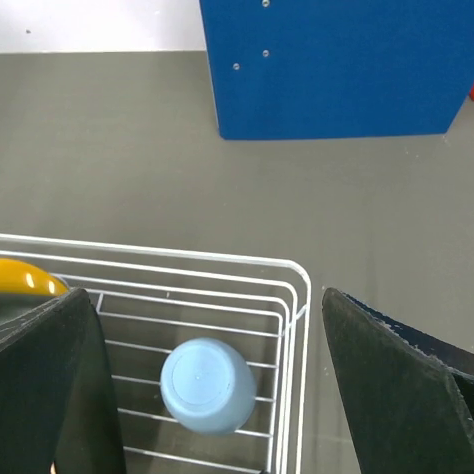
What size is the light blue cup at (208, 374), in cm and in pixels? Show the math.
True span ≈ 6.6 cm
Edges: (208, 338), (208, 433)
Span in pixels = 433 − 338 = 95 px
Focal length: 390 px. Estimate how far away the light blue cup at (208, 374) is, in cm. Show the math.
Depth = focal length × true span ÷ span in pixels = 390 × 6.6 ÷ 95 = 27.1 cm
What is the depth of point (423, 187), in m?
0.46
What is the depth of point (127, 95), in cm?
58.7
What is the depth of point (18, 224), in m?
0.50
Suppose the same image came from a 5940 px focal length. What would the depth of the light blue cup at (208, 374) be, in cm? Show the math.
Depth = focal length × true span ÷ span in pixels = 5940 × 6.6 ÷ 95 = 412.7 cm
